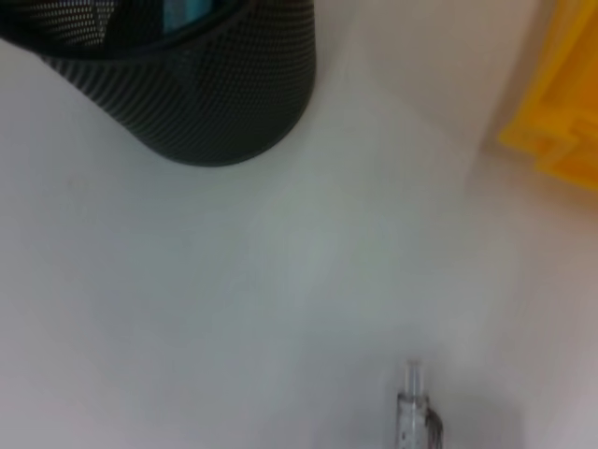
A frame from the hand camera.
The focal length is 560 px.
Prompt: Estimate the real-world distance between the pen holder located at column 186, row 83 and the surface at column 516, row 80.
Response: 13.2 centimeters.

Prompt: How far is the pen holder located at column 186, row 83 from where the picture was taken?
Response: 13.2 centimeters.

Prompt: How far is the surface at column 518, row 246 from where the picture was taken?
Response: 20.2 centimeters.

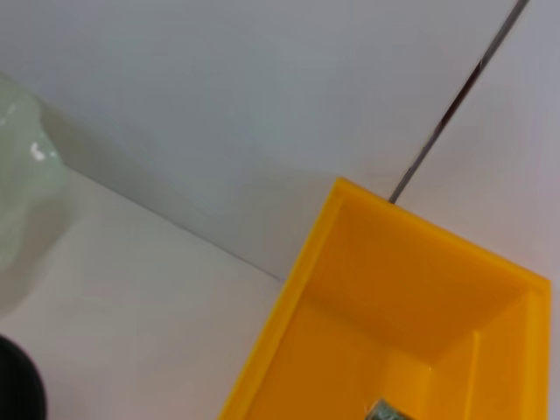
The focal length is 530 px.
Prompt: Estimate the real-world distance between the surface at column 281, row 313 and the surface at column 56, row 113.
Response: 22.7 centimeters.

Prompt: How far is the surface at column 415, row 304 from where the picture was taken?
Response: 35.4 centimeters.

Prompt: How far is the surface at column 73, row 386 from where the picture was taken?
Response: 31.5 centimeters.

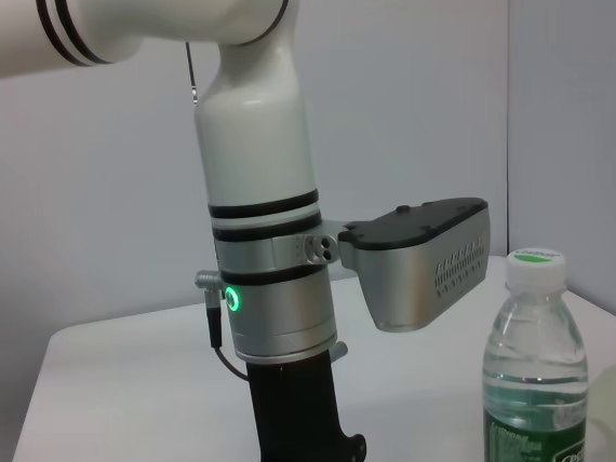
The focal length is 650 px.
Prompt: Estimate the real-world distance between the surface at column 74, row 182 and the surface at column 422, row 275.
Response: 57.3 centimeters.

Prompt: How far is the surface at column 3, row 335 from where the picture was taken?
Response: 79.0 centimeters.

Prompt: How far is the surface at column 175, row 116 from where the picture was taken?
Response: 77.2 centimeters.

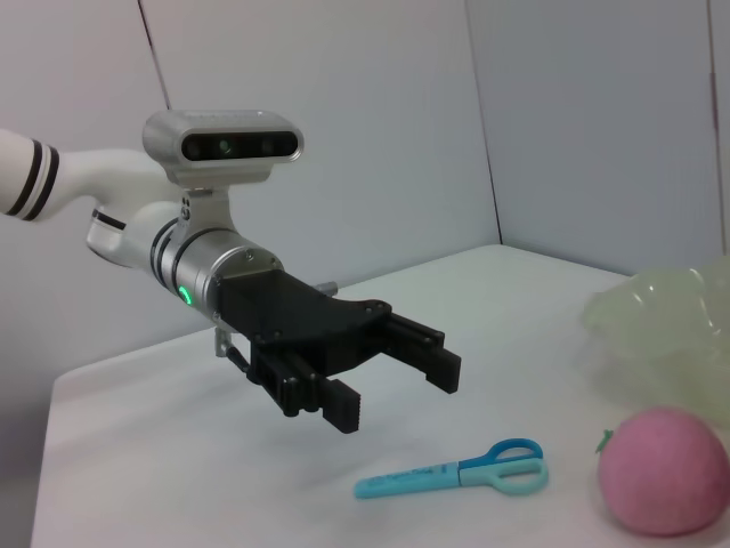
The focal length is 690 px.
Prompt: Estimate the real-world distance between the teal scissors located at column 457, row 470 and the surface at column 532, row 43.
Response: 55.0 centimeters.

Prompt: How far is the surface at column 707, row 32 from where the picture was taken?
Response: 57.1 centimeters.

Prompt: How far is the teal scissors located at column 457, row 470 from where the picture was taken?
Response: 43.5 centimeters.

